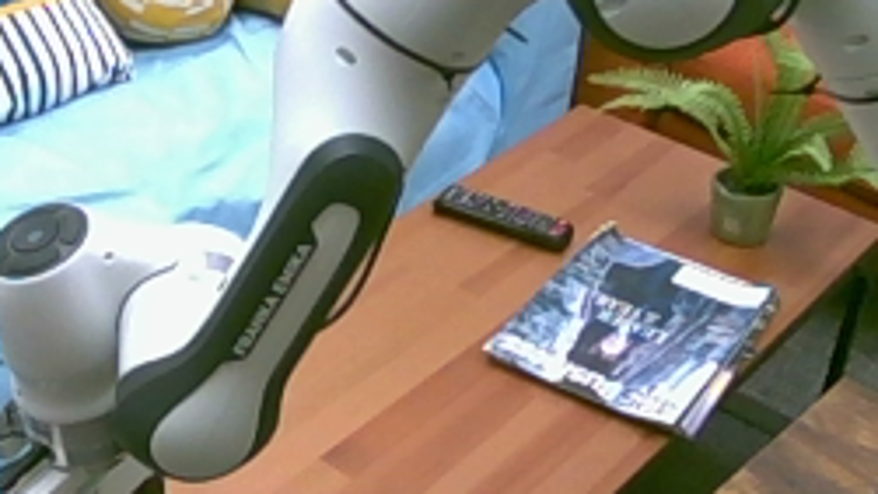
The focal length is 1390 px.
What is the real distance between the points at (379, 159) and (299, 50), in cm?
7.8
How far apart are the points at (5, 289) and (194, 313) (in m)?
0.12
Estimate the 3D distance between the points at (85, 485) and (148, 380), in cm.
19.6
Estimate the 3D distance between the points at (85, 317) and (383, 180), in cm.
22.5
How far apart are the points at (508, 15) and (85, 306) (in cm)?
31.7
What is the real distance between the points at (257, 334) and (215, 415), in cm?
5.8
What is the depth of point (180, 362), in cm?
81.5
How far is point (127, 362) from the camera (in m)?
0.86
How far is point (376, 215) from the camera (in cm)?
78.0
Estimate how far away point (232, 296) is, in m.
0.80
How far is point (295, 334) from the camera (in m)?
0.81
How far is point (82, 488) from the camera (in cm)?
98.3
